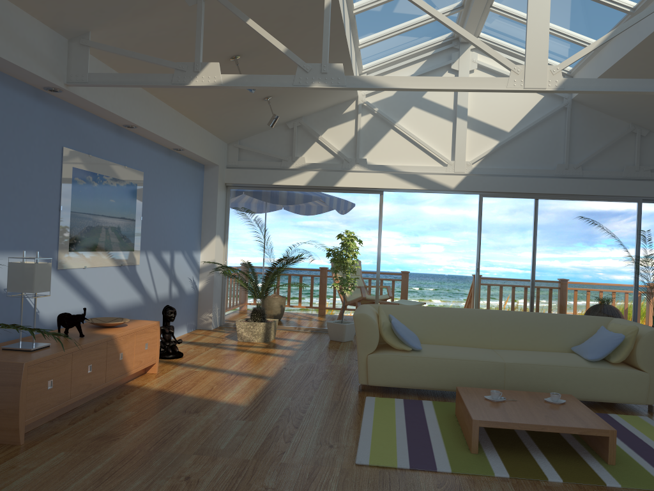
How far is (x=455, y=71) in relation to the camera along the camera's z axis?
7.64 metres

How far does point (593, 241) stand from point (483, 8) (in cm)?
329

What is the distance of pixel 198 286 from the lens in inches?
299

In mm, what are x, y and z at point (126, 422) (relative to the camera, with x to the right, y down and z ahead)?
(-1281, 1127, 3613)

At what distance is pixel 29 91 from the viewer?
3902 millimetres

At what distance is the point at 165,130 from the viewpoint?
576cm

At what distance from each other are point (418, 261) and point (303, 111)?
7.40 metres

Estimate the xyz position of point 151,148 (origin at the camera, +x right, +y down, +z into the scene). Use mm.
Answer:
(-1835, -1009, 5906)

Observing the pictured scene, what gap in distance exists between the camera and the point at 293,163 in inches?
308

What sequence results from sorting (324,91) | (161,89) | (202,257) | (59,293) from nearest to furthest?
(59,293)
(161,89)
(324,91)
(202,257)

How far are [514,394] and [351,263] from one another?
131 inches

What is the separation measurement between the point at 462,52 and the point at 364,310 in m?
4.43

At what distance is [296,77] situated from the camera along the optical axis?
150 inches

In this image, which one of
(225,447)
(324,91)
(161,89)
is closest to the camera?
(225,447)

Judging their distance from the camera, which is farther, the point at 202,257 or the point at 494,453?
the point at 202,257

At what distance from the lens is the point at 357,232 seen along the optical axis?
7787 millimetres

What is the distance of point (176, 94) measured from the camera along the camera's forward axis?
5.59m

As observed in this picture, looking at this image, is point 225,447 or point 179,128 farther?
point 179,128

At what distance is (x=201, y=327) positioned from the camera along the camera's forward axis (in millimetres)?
7584

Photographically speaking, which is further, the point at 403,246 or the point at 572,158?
the point at 403,246

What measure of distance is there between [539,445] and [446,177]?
4604 millimetres

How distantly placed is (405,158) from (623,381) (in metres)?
4.20

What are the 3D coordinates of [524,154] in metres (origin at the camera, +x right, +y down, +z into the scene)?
(2.62, -1.21, 7.53)
